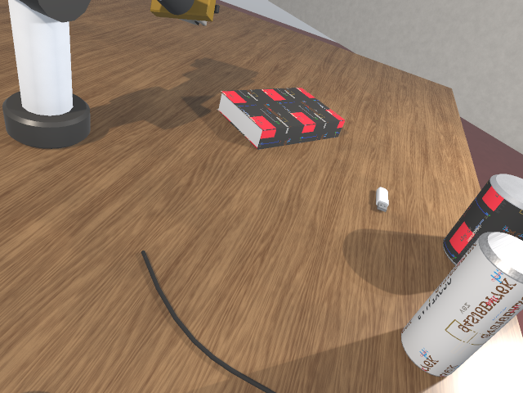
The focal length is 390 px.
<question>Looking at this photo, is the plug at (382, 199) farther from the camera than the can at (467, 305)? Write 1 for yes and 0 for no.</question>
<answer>1</answer>
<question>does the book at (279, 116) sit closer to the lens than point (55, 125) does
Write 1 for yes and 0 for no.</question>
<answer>0</answer>
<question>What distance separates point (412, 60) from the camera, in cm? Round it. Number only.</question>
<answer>379</answer>
